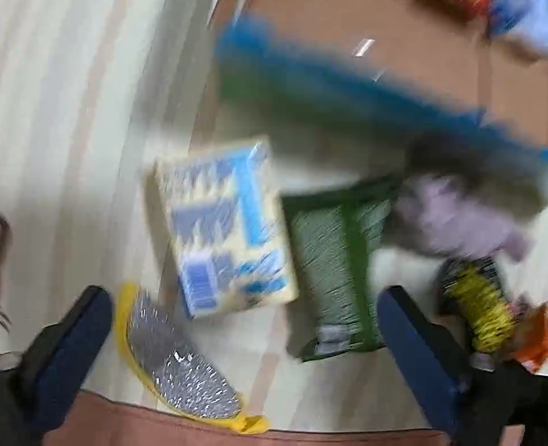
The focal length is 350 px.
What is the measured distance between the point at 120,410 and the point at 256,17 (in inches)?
13.00

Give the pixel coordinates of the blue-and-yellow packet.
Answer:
[223, 229]

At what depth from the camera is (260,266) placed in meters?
0.21

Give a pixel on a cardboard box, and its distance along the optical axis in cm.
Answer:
[524, 98], 25.5 cm

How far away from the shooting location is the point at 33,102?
20.1cm

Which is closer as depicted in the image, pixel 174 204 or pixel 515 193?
pixel 174 204

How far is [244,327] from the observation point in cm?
24.5

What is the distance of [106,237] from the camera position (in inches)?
8.80

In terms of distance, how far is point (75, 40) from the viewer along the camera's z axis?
0.20m

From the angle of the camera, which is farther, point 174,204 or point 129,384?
point 129,384

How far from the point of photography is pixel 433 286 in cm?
26.4

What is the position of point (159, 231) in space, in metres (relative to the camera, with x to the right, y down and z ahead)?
(-0.078, 0.007, 0.228)

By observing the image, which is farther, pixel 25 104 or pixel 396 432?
pixel 396 432

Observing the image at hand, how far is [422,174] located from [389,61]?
0.09m

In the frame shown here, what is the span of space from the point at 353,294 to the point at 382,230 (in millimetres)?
55

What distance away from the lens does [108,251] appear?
0.738 feet

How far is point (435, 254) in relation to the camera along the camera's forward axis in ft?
0.85

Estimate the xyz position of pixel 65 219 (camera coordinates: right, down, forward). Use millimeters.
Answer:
(-150, 0, 217)

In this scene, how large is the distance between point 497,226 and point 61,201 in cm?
33.3
